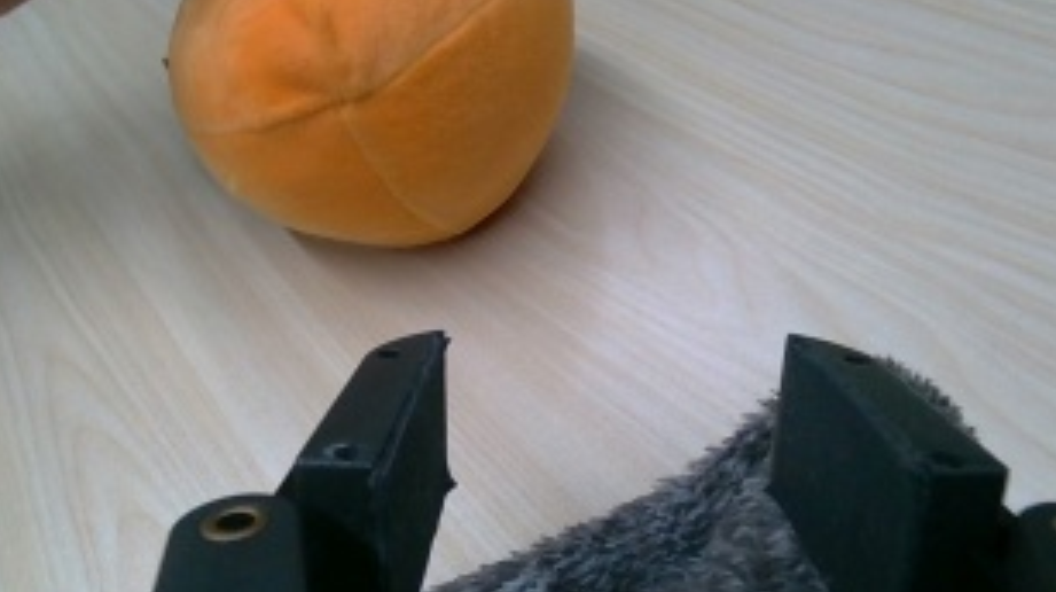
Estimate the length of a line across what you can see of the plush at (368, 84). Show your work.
Physical size ≈ 11.6 cm
Opposite edges: (170, 84), (569, 84)
Size in the image = 569 − 170 = 399 px
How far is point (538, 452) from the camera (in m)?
0.20
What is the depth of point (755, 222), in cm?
23.6
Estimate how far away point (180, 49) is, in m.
0.21
